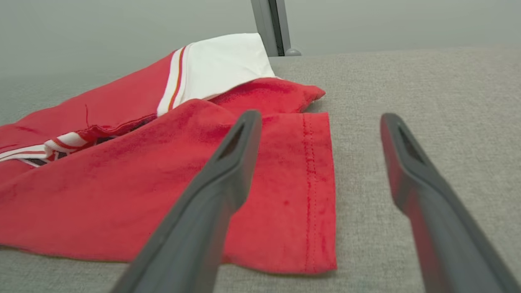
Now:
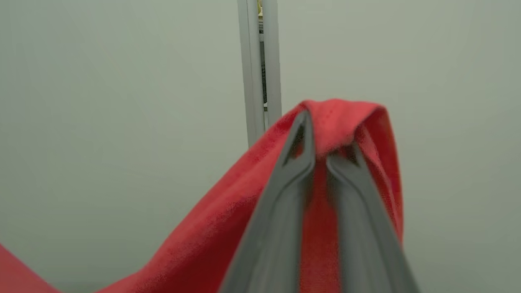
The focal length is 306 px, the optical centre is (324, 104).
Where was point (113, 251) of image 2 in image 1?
[114, 56]
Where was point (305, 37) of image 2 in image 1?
out of view
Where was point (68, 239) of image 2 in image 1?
[66, 51]
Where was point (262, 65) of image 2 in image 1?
out of view
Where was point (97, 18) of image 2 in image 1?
out of view
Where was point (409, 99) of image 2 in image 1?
out of view
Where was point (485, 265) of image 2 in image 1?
[488, 33]
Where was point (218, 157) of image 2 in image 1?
out of view
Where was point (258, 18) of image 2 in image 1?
out of view
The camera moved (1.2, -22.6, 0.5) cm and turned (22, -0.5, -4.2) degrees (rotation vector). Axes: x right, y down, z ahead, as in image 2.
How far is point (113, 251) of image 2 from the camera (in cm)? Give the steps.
Same point in image 1: (114, 56)
Lens distortion: too large to triangulate
Depth ≈ 72.2 cm
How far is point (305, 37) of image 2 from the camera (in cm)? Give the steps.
Same point in image 1: out of view, so can't triangulate
Depth ≈ 60.8 cm
